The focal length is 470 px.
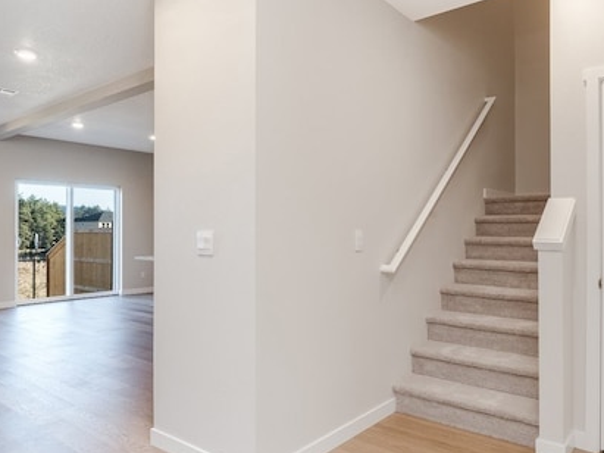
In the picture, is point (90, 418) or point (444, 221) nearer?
point (90, 418)

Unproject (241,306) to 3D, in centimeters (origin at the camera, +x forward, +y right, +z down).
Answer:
(215, -27, 37)

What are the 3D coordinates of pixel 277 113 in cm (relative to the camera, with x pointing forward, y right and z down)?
(220, -11, -53)

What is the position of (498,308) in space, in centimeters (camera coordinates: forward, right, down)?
(320, 138, 57)

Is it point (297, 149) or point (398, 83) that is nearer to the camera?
point (297, 149)

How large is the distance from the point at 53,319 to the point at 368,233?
5.21 m

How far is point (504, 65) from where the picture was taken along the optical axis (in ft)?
15.7

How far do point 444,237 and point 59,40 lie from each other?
332 centimetres

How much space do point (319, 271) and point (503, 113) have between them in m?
3.37

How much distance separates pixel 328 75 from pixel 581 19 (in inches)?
54.4

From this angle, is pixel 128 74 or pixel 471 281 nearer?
pixel 471 281

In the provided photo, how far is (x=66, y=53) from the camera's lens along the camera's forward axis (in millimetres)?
3929

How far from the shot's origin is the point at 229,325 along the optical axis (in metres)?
2.20

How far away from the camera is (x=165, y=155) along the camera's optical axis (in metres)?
2.53

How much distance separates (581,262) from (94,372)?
12.1 ft

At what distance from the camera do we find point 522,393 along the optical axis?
2697 millimetres

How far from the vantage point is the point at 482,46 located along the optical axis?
4.27 m

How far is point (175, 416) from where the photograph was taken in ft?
8.12

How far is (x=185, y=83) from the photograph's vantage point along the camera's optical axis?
2420 millimetres

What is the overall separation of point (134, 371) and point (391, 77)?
3.12 m

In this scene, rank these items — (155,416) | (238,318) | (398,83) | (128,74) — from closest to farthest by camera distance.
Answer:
(238,318) → (155,416) → (398,83) → (128,74)

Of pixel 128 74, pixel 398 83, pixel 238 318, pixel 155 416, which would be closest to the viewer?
pixel 238 318

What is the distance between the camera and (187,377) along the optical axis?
2405mm
